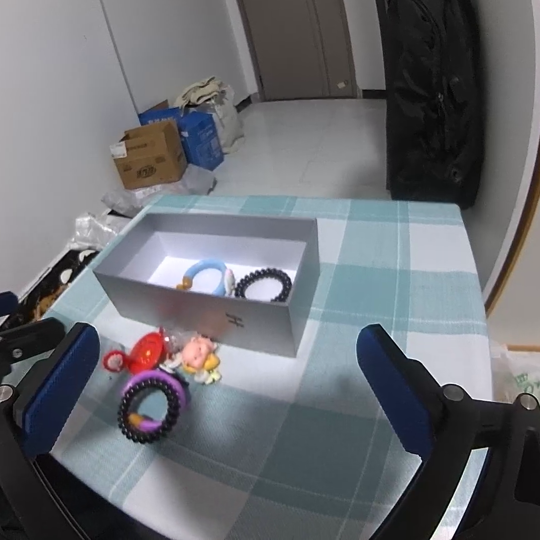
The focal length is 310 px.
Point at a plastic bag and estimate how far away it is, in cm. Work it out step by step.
Position in the image: (198, 180)
Opposite edges: (108, 206), (213, 174)
Apparent size = √((213 - 108)² + (206 - 174)²) = 110 px
Actual size ≈ 48.6 cm
Distance from the camera = focal length × actual size / apparent size = 310 × 48.6 / 110 = 137.0 cm
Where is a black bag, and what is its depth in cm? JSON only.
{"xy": [435, 112], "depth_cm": 35.6}
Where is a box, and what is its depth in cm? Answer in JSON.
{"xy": [279, 327], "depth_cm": 20.1}
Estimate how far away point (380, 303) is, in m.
0.239
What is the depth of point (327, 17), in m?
1.859
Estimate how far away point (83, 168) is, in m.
1.166
